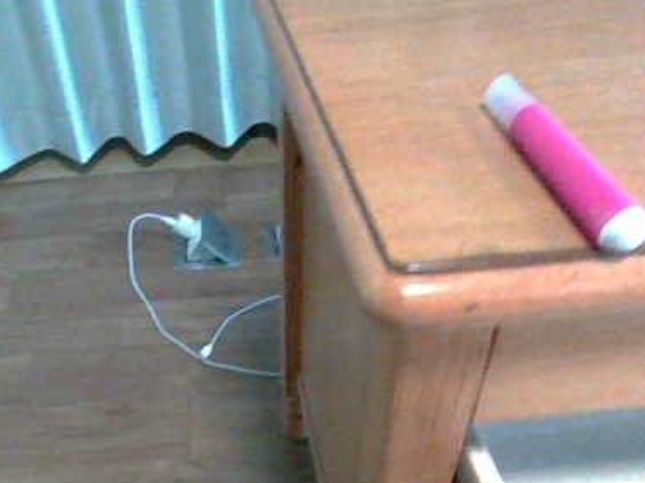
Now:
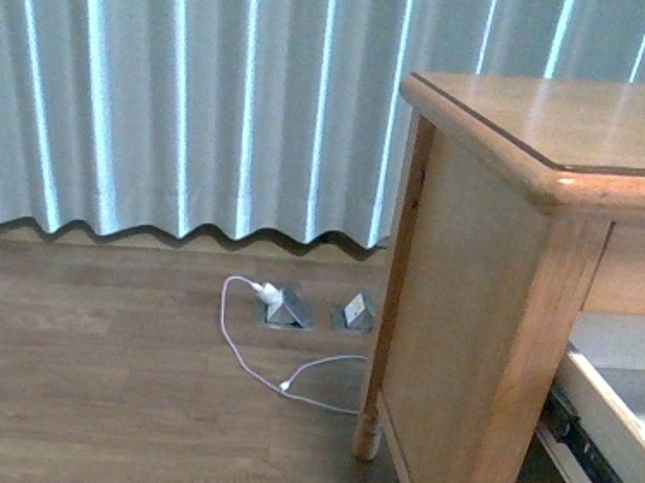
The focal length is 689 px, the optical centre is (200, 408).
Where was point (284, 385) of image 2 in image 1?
[206, 350]
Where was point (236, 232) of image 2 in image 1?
[147, 145]
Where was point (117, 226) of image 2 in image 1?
[12, 158]
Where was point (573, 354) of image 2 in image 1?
[474, 454]
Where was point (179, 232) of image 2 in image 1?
[82, 157]
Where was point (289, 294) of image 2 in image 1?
[210, 222]
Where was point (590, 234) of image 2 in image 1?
[466, 341]
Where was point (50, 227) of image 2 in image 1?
out of view
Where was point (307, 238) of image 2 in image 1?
[228, 141]
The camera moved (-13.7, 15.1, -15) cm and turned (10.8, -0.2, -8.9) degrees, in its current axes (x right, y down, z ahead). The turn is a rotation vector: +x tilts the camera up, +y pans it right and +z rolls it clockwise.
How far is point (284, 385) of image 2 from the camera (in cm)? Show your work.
Same point in image 1: (206, 350)
Lens distortion: small
Without the rotation = (206, 350) rotated by (-10.8, 0.2, 8.9) degrees = (207, 482)
Shift in y = 482 - 385 = 97 px
Pixels from centre = 482 - 408 = 74 px
Depth = (focal length × move down - pixels from centre × move ahead) / shift = (689 × 15.1 - 74 × (-15)) / 97 = (10403.9 - (-1110)) / 97 = 11513.9 / 97 = 118.7 cm
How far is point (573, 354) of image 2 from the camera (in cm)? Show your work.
Same point in image 1: (474, 454)
Lens distortion: small
Without the rotation = (474, 454) rotated by (-10.8, 0.2, 8.9) degrees = (466, 632)
Shift in y = 632 - 354 = 278 px
Pixels from centre = 632 - 408 = 224 px
Depth = (focal length × move down - pixels from centre × move ahead) / shift = (689 × 15.1 - 224 × (-15)) / 278 = (10403.9 - (-3360)) / 278 = 13763.9 / 278 = 49.5 cm
